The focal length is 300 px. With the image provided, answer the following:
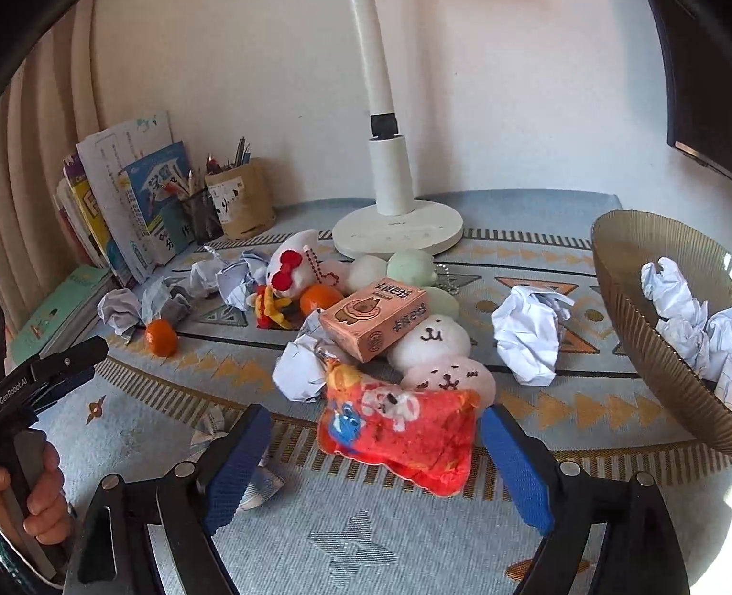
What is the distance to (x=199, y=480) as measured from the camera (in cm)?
5.9

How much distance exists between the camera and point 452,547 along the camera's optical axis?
0.317 ft

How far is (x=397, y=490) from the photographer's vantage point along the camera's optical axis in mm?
127

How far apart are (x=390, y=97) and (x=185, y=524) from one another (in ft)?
1.262

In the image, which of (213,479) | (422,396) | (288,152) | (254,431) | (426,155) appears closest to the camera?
(213,479)

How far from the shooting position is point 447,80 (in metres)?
0.302

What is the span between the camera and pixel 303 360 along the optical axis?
6.42 inches

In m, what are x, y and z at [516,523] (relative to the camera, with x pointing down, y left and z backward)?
(0.108, -0.073, -0.097)

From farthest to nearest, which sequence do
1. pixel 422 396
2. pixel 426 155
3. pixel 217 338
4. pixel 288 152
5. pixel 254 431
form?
pixel 288 152 > pixel 426 155 > pixel 217 338 > pixel 422 396 > pixel 254 431

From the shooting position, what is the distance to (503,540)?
9.2 cm

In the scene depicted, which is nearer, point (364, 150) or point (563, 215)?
point (563, 215)

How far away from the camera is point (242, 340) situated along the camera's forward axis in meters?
0.246

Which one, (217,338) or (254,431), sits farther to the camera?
(217,338)

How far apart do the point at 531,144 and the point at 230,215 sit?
0.455 m

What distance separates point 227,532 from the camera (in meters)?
0.113

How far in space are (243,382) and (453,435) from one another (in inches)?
6.32

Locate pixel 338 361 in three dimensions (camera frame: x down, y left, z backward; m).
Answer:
(0.034, 0.015, -0.155)

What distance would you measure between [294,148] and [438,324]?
392 mm

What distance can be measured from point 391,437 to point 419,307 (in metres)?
0.080

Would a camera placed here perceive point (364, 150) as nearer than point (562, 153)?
No

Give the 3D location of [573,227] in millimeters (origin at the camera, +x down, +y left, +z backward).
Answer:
(-100, -273, -313)

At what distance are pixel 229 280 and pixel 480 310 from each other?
0.238 m

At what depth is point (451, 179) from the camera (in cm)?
39.1
